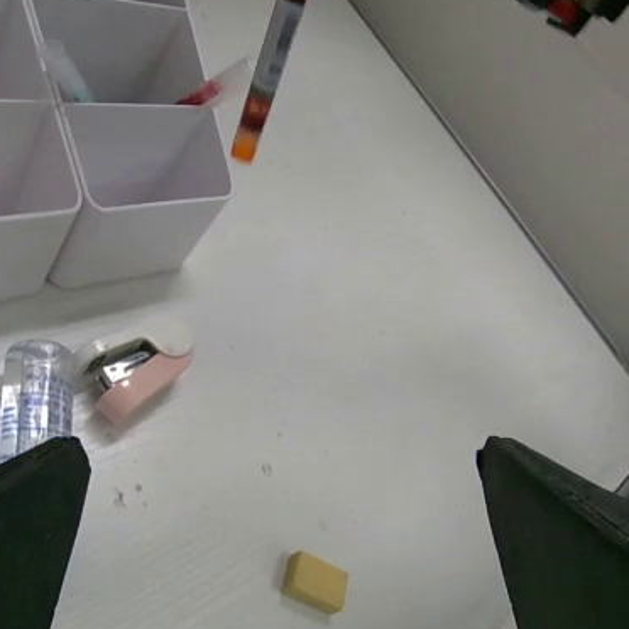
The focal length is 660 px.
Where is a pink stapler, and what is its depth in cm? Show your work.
Location: (132, 364)
Edge pixels: (98, 387), (191, 343)
Size in the image = √((191 − 98)² + (387 − 343)²) = 103 px
Real size ≈ 5.5 cm
Depth = focal length × real size / size in the image = 660 × 5.5 / 103 = 35.2 cm
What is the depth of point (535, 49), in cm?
73.8
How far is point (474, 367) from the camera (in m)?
0.547
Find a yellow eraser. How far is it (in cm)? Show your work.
Location: (317, 584)
Edge pixels: (286, 569), (344, 597)
Size in the image = √((344 − 286)² + (597 − 569)²) = 64 px
Real size ≈ 3.5 cm
Depth = focal length × real size / size in the image = 660 × 3.5 / 64 = 36.1 cm
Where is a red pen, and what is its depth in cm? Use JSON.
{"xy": [249, 141], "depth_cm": 24.9}
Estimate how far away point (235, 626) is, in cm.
32.6
